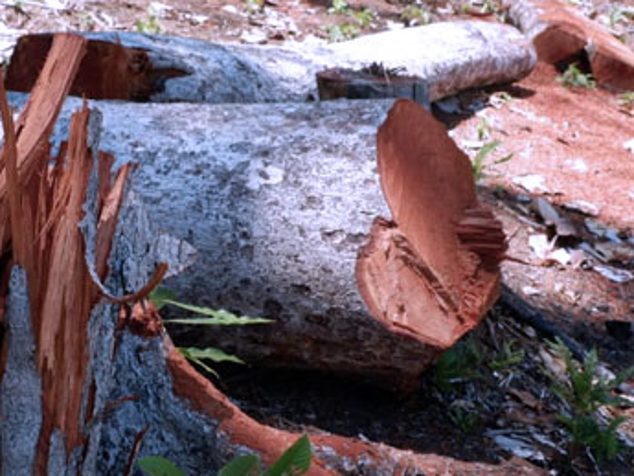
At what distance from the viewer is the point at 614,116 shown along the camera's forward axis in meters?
5.85

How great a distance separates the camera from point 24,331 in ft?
4.45

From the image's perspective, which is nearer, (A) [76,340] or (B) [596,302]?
(A) [76,340]

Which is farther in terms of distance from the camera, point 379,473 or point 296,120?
point 296,120

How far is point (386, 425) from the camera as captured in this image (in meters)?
2.75

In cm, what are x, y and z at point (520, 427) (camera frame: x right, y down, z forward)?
(63, 59, 290)

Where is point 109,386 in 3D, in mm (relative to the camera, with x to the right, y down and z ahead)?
(-407, 293, 1701)

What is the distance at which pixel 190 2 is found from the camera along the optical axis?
6155 mm

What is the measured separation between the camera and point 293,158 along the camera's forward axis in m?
2.59

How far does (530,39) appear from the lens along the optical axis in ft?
20.6

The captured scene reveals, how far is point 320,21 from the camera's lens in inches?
254

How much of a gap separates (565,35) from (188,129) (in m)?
4.30

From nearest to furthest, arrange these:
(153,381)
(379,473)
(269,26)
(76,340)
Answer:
(76,340) → (153,381) → (379,473) → (269,26)

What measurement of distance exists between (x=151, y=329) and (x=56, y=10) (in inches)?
158

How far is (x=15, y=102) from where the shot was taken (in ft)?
8.03

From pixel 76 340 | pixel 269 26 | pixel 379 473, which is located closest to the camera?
pixel 76 340

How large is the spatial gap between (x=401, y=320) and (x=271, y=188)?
52cm

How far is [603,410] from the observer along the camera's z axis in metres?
3.12

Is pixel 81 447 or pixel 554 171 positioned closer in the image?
pixel 81 447

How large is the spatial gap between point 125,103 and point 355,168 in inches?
34.3

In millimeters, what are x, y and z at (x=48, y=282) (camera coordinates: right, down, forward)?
(-434, 72, 1391)

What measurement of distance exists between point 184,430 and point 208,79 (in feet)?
6.68

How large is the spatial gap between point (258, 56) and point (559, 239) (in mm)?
1596
